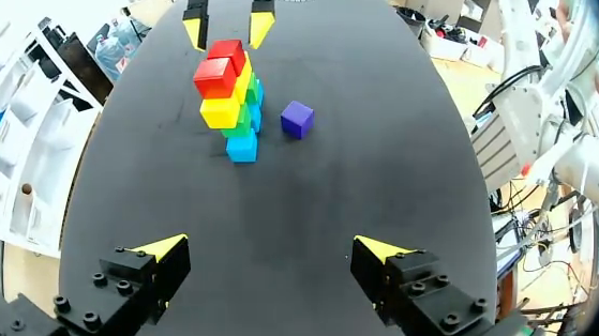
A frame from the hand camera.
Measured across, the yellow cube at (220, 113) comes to 38 millimetres.
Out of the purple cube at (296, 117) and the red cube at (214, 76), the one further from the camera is the purple cube.
